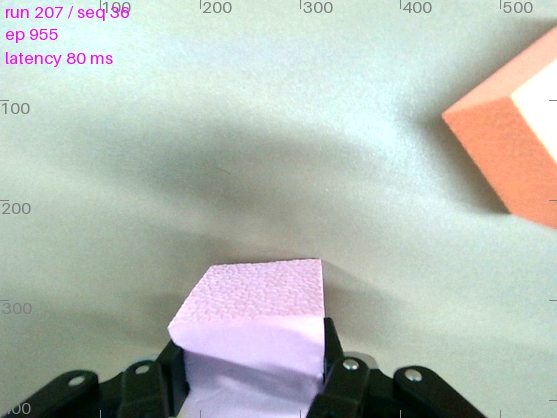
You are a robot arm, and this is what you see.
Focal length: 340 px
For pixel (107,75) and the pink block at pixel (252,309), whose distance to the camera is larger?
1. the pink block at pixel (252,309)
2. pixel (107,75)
2
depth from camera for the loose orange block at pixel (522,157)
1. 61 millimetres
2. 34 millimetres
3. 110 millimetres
3
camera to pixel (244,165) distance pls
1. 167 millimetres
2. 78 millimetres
1
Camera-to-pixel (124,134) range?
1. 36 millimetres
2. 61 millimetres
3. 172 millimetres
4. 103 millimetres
3
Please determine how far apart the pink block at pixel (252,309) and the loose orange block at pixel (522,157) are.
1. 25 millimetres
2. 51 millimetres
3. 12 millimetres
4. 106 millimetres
4
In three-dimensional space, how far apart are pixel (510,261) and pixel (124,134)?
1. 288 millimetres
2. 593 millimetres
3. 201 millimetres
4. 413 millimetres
3
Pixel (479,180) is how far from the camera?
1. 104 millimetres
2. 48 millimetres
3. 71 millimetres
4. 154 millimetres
4
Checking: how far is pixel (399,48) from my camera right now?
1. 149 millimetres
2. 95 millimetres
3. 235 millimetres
1
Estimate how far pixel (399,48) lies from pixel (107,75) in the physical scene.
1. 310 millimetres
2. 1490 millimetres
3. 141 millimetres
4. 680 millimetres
3
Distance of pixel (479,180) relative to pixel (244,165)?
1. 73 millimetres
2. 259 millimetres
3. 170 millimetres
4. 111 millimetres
4
